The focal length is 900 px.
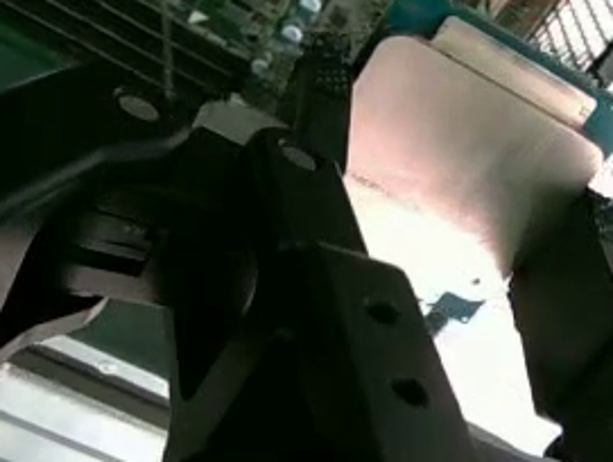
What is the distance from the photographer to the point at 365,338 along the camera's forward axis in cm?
8.1

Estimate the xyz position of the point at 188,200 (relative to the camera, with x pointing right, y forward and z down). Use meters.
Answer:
(-0.014, 0.109, -0.004)

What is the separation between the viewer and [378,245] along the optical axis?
15.3 cm

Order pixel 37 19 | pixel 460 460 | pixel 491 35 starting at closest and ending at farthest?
1. pixel 460 460
2. pixel 491 35
3. pixel 37 19

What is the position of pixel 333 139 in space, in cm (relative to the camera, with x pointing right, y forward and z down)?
(0.4, 12.4, -1.3)

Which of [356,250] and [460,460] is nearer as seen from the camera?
[460,460]

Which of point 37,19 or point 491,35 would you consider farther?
point 37,19

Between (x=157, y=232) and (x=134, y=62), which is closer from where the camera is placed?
(x=157, y=232)

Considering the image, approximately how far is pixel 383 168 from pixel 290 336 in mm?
63

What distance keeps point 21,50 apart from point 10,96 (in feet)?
0.99

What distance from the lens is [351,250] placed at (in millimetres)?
96

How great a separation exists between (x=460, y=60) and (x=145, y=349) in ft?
0.59

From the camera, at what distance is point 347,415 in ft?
0.24

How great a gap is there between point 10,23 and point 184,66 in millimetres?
72

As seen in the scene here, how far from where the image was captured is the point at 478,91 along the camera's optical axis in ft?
0.46

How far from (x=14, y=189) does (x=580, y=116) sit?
0.288ft

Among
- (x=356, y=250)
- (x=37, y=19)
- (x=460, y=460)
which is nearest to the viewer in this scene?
(x=460, y=460)

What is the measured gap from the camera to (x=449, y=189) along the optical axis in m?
0.15

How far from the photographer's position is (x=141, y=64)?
38.2 centimetres

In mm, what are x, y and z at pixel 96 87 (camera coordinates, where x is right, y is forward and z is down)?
(-25, 108, -17)

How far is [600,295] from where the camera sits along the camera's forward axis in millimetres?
129

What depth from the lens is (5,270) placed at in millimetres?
93

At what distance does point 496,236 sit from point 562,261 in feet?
0.04
